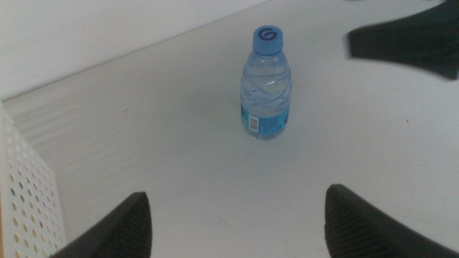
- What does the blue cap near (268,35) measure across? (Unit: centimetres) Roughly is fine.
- 3 cm
